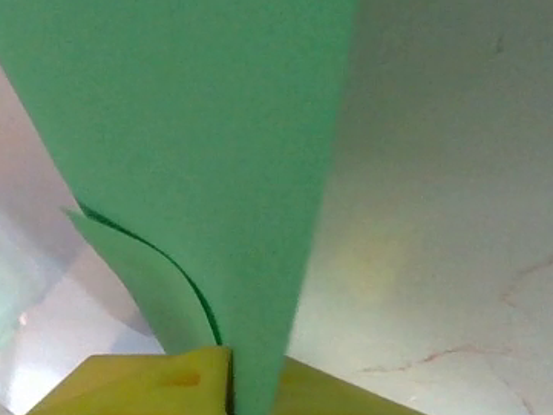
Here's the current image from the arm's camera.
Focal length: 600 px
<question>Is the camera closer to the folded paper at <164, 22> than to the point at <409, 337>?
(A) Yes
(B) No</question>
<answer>A</answer>
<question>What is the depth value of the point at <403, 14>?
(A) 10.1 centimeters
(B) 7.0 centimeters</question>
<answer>B</answer>
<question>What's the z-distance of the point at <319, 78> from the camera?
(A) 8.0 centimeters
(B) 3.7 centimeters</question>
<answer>A</answer>
